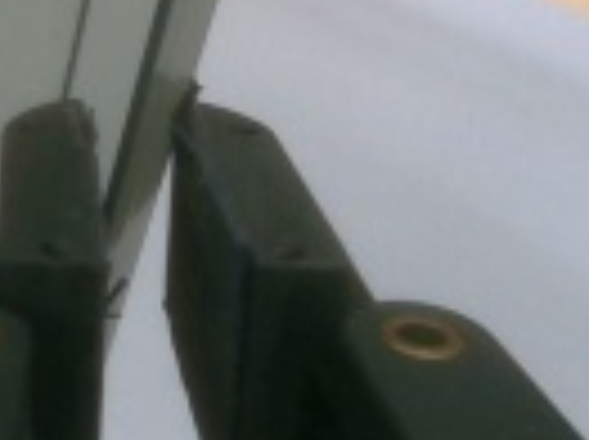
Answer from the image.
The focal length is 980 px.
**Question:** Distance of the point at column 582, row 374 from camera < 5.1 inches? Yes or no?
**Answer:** No

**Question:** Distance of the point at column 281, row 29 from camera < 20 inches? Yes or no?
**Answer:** Yes

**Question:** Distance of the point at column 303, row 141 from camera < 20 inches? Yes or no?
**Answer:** Yes

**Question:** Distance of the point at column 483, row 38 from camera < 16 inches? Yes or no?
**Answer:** Yes

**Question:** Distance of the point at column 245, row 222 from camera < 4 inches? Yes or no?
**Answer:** Yes

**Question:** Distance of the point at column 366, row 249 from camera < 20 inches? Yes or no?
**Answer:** Yes

